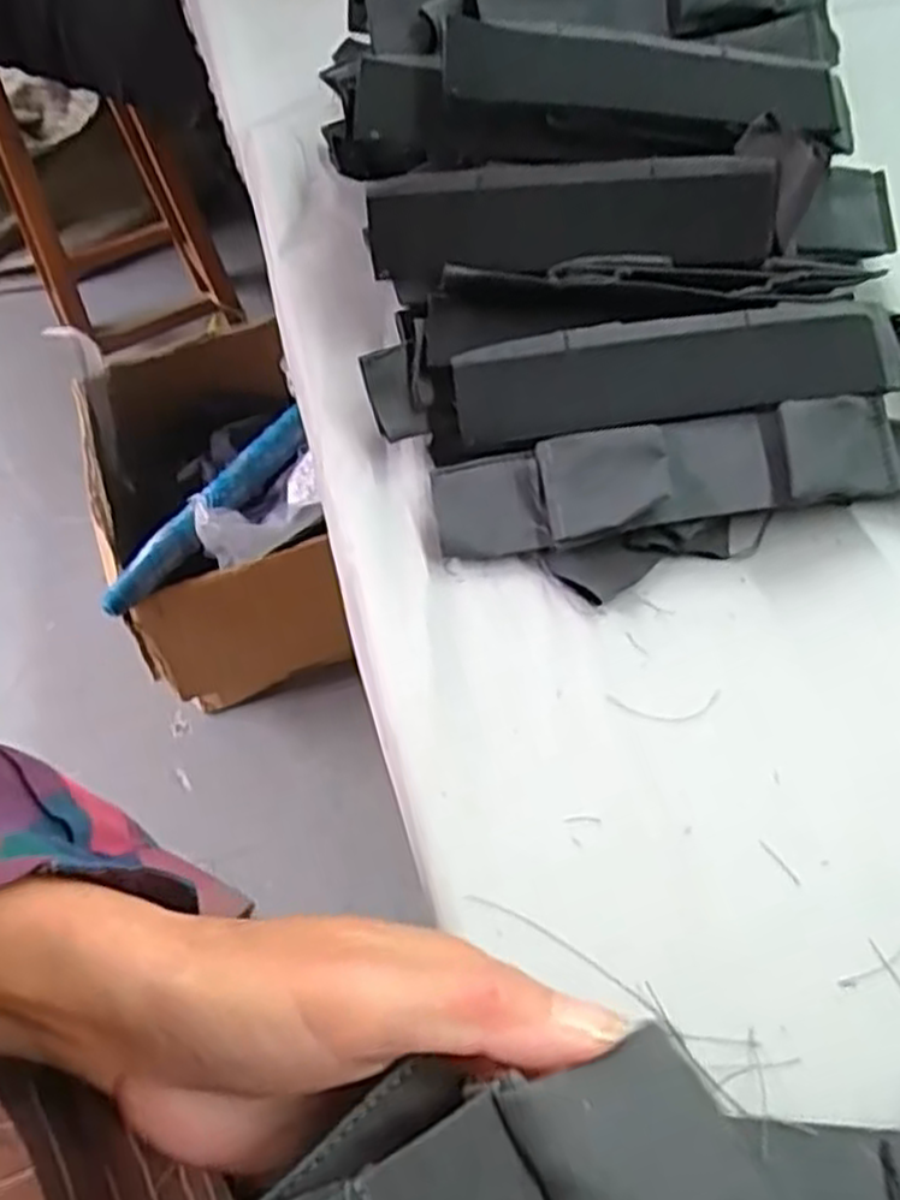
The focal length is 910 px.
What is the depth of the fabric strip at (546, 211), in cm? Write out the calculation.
Edge pixels: (368, 227), (777, 206)
True size ≈ 18.9 cm
Apparent size = √((777 − 368)² + (227 − 206)²) = 410 px
Distance = focal length × true size ÷ apparent size = 910 × 18.9 ÷ 410 = 41.9 cm
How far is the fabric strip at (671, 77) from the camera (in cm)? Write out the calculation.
Edge pixels: (442, 52), (846, 106)
True size ≈ 18.7 cm
Apparent size = √((846 − 442)² + (106 − 52)²) = 408 px
Distance = focal length × true size ÷ apparent size = 910 × 18.7 ÷ 408 = 41.7 cm
